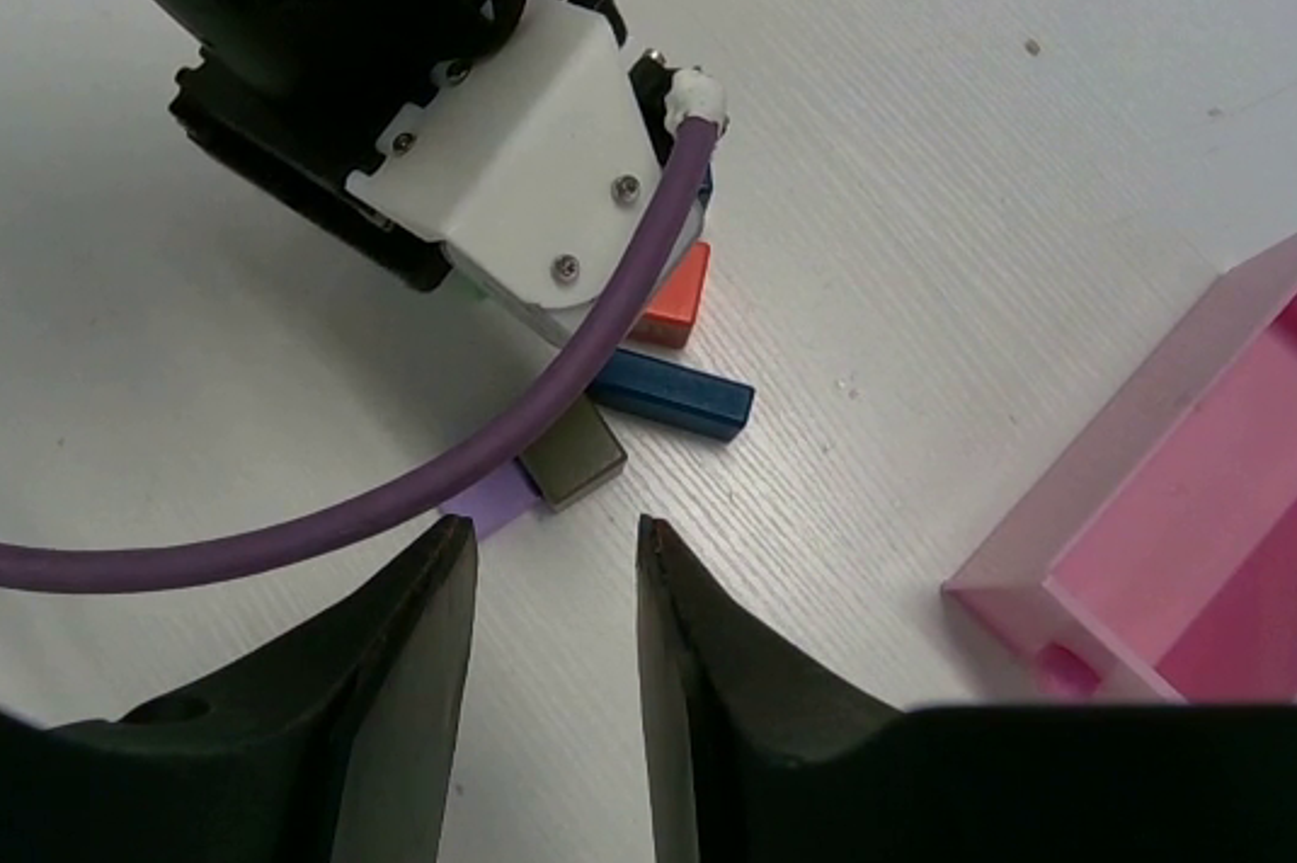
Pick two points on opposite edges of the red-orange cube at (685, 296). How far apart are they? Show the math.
Actual size ≈ 3.3 cm
Opposite edges: (655, 343), (709, 262)
Size in the image = √((709 − 655)² + (343 − 262)²) = 97 px
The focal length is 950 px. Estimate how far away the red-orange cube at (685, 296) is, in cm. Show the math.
Distance from the camera = focal length × actual size / size in the image = 950 × 3.3 / 97 = 32.3 cm
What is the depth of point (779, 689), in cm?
8.3
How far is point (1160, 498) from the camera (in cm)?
33.4
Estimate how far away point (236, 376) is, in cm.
33.8
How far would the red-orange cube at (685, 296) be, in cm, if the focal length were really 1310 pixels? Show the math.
Distance from the camera = focal length × actual size / size in the image = 1310 × 3.3 / 97 = 44.6 cm
